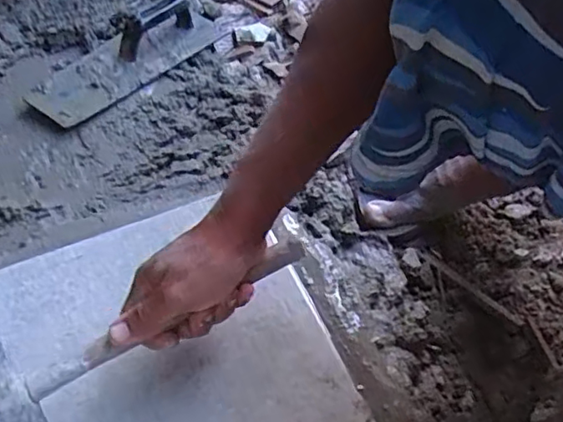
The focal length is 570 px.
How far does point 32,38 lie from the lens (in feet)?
2.774

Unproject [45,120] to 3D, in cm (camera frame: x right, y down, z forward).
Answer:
(-29.8, -11.4, 71.5)

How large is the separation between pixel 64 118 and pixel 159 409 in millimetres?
401

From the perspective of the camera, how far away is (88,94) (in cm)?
73.2

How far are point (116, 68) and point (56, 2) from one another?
0.226 m

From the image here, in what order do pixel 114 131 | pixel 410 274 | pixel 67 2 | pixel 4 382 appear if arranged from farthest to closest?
1. pixel 67 2
2. pixel 114 131
3. pixel 410 274
4. pixel 4 382

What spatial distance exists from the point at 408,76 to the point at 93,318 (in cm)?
36.7

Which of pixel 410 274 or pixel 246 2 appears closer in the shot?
pixel 410 274

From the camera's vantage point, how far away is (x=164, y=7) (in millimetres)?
766

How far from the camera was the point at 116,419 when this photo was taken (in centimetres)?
45.9

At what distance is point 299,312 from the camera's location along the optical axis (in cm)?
51.1

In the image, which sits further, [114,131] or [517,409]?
[114,131]

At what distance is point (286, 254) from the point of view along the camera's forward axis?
48.2 centimetres

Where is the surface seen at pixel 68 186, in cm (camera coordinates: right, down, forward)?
(-24.2, -2.8, 64.7)

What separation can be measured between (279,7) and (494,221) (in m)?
0.519

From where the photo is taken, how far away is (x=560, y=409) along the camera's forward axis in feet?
1.690

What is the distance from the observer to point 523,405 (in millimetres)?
539

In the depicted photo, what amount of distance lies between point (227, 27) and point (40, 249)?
1.554 feet

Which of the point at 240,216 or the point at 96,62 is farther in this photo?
the point at 96,62

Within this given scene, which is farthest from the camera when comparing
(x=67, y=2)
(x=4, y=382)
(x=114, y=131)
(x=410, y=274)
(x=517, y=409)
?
(x=67, y=2)

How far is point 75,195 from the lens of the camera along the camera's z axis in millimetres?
638

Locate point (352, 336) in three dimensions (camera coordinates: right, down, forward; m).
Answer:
(0.062, 0.108, 0.504)

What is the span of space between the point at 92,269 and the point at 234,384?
0.591 feet
